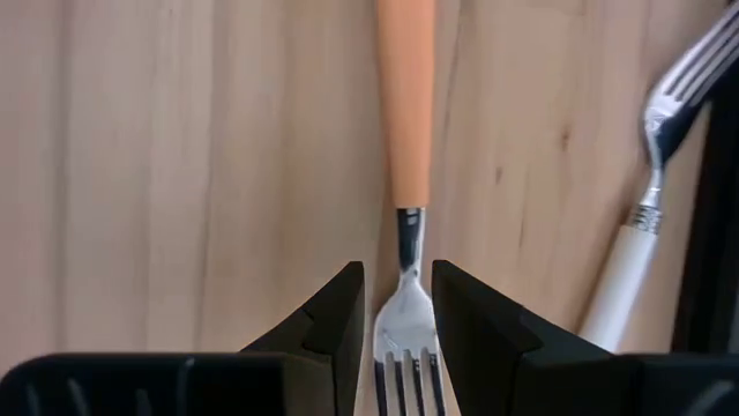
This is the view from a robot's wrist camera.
[request] Forward gap along the gripper's pointing direction between gripper tips and the orange-handled fork seen at x=403, y=138? No need to be exact.
[reply] 23 mm
[request] Please give the horizontal and the vertical move that line up the jaws with the orange-handled fork seen at x=403, y=138.
a: right by 1 mm; down by 35 mm b: right by 1 mm; up by 35 mm
[reply] b
